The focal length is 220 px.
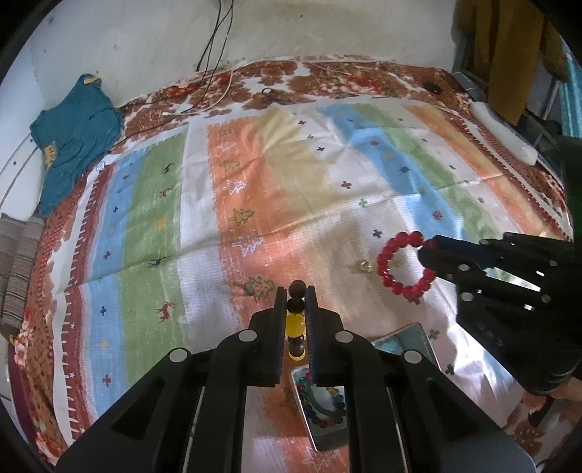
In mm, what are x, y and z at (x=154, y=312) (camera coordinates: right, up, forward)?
(-196, -101, 255)

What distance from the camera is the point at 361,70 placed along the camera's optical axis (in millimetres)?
698

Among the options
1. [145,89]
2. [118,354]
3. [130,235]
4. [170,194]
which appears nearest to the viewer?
[118,354]

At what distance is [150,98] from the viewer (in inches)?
23.91

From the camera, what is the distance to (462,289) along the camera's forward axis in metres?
0.10

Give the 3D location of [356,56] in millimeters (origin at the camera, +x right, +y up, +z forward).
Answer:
(281, 835, 733)

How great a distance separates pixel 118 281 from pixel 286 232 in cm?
28.8

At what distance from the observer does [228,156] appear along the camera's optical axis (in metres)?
0.43

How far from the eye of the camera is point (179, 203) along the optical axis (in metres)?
0.36

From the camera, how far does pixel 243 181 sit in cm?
39.3

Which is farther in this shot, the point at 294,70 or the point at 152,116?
the point at 294,70

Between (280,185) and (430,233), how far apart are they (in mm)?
275

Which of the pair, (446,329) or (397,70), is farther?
(397,70)

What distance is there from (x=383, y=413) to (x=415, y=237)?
0.489ft

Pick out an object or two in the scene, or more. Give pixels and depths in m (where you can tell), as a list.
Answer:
- yellow-and-dark bead bracelet (295,320)
- small gold ring (364,266)
- open metal box (324,400): 0.201 m
- teal shirt (73,135)
- white power strip (504,133)

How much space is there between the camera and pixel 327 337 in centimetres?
7.9

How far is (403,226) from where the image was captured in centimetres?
33.2

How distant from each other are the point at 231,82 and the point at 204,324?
797 millimetres
